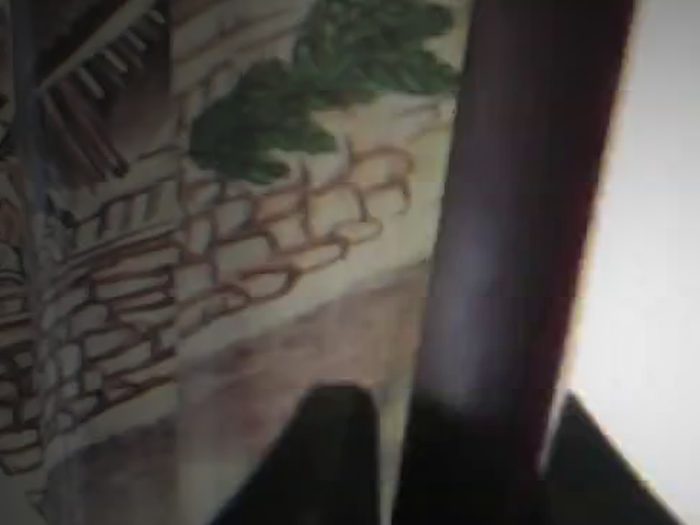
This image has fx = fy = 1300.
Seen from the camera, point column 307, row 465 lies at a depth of 9.9 cm.
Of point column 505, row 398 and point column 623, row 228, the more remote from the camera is point column 623, row 228.
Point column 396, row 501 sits 10.0 cm from the camera.
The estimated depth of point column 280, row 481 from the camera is 9.7 cm.
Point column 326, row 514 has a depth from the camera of 9.2 cm.
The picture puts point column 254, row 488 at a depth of 9.6 cm.
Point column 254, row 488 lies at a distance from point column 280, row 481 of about 0.2 cm.
